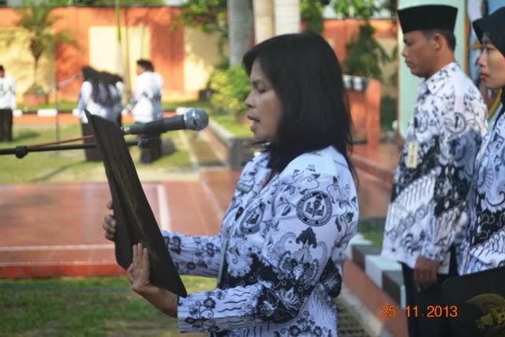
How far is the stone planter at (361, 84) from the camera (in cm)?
1678.1
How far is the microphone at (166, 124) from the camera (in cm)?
266.2
